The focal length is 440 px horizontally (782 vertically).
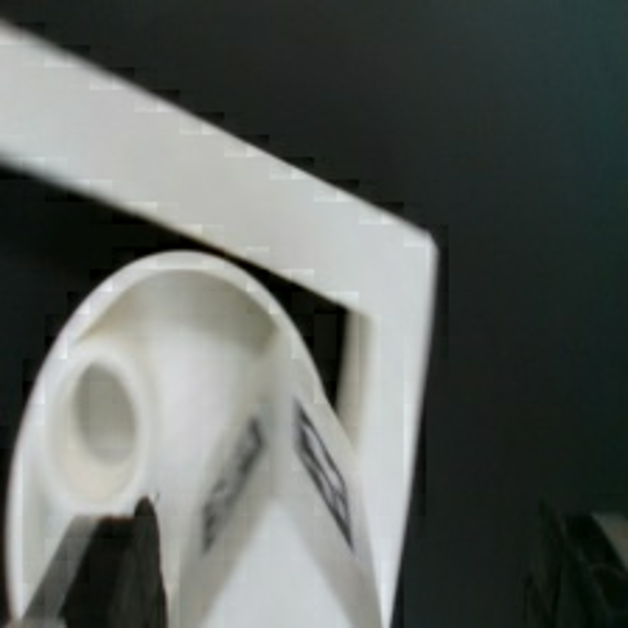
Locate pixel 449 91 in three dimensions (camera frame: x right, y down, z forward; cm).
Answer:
(5.5, -5.1, 18.5)

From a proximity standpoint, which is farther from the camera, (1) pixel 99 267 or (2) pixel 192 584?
(1) pixel 99 267

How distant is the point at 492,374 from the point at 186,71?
14.3 cm

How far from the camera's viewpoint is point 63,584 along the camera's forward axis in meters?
0.07

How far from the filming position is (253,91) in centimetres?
16.7

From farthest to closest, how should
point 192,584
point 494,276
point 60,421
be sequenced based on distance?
1. point 494,276
2. point 60,421
3. point 192,584

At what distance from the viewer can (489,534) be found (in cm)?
19.6

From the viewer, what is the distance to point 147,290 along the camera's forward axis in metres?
0.15

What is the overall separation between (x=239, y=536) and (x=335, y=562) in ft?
0.07

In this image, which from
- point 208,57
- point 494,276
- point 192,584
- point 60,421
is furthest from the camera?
point 494,276

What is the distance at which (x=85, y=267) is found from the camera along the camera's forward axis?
0.513 ft

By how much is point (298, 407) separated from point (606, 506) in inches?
6.65

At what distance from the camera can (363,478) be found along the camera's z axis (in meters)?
0.15

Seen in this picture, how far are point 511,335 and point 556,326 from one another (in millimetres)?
23

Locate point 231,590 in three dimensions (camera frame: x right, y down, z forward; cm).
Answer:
(-1.7, 3.0, 8.5)

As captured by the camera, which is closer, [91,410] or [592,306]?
[91,410]

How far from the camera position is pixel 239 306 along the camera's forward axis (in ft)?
0.54

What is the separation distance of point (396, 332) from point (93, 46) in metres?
0.12

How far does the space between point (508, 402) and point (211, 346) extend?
12.8 cm

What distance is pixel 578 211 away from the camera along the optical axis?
0.658 feet

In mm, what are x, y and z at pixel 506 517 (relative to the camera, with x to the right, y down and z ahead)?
(83, 52, 197)

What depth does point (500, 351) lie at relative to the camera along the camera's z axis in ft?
0.64

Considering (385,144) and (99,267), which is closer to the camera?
(99,267)
